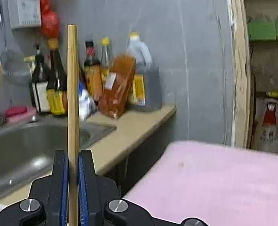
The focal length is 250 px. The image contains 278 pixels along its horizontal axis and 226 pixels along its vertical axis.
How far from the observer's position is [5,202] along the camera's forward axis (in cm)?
35.6

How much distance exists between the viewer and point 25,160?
0.759 metres

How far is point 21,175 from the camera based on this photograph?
28.35 inches

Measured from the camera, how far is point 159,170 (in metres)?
0.446

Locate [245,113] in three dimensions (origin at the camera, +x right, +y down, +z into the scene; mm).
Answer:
(354, 7, 754)

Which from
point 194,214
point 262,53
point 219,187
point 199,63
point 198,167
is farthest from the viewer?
point 262,53

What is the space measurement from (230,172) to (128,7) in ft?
2.089

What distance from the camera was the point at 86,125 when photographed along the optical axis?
709 millimetres

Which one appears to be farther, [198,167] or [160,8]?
[160,8]

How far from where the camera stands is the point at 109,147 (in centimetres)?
56.7

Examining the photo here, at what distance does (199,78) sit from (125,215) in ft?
2.436

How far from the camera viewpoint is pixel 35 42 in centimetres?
91.0

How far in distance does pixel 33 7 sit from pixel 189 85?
63.8 cm

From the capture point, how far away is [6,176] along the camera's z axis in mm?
682

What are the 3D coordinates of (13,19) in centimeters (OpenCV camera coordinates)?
(-44.9, -34.7, 77.5)

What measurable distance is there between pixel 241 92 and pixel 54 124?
0.613m

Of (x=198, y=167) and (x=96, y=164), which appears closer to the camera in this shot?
(x=198, y=167)
